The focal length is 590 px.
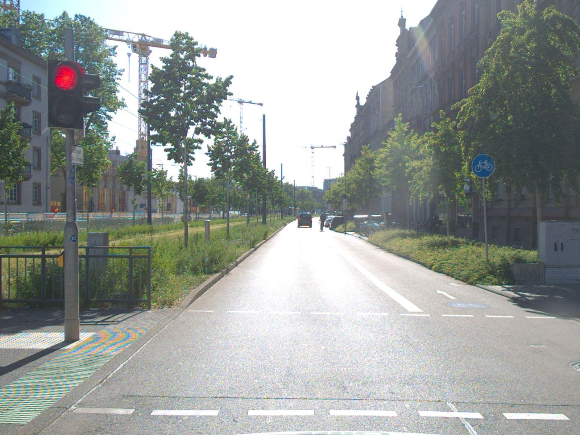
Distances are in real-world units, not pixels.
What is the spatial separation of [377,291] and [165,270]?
4.48 m

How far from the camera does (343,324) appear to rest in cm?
837

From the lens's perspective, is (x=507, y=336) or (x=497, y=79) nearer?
(x=507, y=336)

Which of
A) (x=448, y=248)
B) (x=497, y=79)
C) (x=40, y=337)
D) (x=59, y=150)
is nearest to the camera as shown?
(x=40, y=337)

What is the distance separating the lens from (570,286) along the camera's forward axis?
12.7 m

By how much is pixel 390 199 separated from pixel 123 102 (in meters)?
34.5

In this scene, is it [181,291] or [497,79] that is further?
[497,79]

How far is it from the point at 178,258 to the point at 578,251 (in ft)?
32.6

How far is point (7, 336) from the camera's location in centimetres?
744

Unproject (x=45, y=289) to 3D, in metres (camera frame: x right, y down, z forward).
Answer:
(-4.03, 1.13, 9.82)

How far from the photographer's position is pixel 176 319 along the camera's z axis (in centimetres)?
861

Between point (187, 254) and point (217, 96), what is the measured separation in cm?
450

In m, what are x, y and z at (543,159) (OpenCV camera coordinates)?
(6.30, -1.37, 14.30)

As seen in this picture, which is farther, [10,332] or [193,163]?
[193,163]

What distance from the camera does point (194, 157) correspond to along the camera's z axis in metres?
16.9

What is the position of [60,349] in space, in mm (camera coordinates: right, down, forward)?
(-2571, 1417, 6687)

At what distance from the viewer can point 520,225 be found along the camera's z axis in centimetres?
2822

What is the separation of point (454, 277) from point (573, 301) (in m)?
4.98

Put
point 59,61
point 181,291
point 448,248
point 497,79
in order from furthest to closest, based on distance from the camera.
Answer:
point 448,248, point 497,79, point 181,291, point 59,61

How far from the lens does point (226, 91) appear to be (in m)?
16.9

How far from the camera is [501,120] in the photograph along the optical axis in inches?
631

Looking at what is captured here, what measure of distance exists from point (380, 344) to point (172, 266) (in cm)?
701

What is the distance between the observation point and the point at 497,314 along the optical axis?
9.57 meters
